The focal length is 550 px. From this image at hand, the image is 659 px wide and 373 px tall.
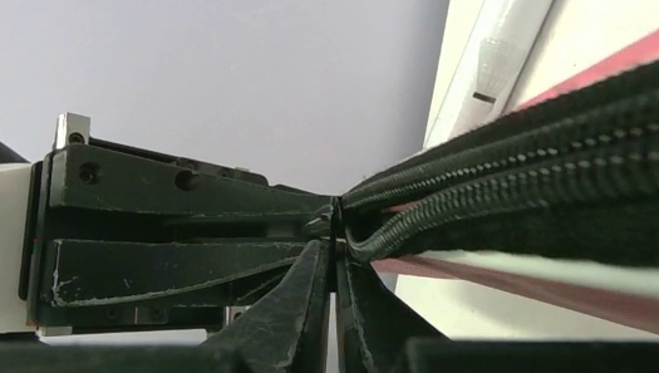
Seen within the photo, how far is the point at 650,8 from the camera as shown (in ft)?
1.444

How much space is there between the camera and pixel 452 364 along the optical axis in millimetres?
33

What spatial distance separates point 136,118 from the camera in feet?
2.354

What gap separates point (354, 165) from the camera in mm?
810

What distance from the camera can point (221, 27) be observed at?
2.395 ft

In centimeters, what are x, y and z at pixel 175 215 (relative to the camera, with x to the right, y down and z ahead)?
(-5.6, 1.1, 19.9)

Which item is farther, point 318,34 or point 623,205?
point 318,34

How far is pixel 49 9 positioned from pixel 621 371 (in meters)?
0.770

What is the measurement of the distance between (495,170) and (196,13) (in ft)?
2.299

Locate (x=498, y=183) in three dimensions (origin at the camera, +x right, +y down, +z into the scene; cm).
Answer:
(2.7, 0.0, 8.4)

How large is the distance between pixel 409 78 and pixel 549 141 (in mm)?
760

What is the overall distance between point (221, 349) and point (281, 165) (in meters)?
0.749

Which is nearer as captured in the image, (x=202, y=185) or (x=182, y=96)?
(x=202, y=185)

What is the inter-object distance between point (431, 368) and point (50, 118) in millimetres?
754

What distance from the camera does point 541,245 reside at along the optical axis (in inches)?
3.23

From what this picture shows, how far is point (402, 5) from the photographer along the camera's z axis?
0.795 m

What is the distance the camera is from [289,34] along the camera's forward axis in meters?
0.756

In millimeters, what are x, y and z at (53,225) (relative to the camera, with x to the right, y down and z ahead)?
(-95, 13, 188)

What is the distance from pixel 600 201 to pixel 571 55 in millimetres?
511

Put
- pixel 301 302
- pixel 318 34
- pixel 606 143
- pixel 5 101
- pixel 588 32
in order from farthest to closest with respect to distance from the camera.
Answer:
pixel 318 34, pixel 5 101, pixel 588 32, pixel 301 302, pixel 606 143

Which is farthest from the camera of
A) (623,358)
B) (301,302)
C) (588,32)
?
(588,32)

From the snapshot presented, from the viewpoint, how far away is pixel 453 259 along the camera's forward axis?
0.103 meters

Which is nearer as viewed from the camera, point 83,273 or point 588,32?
point 83,273
